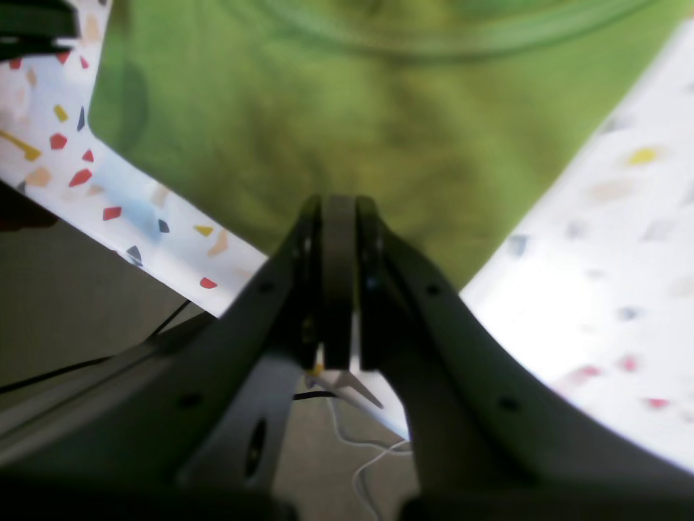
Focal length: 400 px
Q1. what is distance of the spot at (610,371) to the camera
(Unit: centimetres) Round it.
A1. Roughly 15 cm.

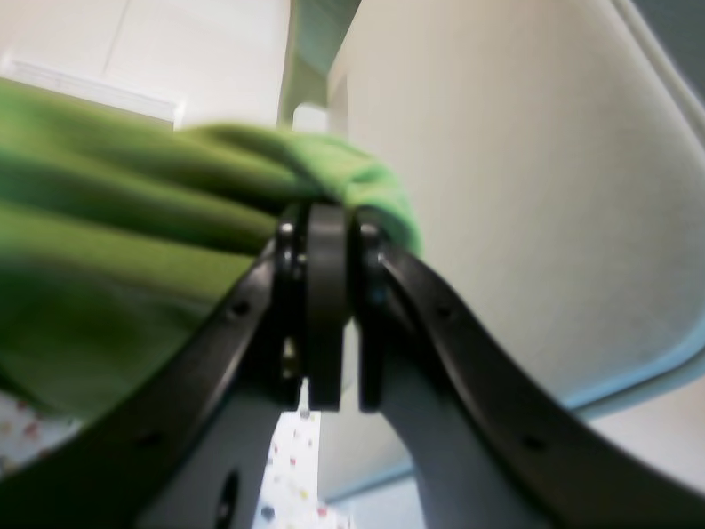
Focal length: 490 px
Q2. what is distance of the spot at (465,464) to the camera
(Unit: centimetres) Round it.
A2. Roughly 7 cm.

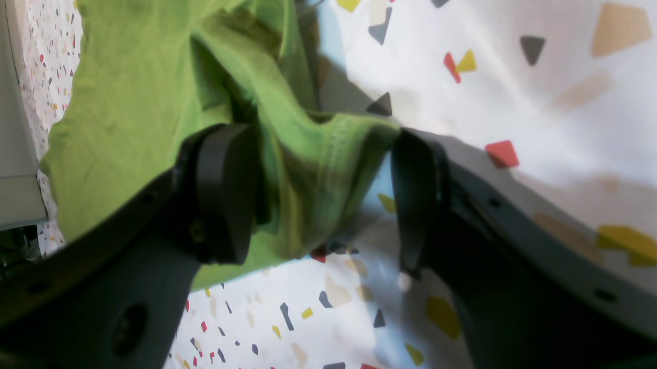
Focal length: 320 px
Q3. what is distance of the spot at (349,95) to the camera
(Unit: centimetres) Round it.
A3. Roughly 11 cm.

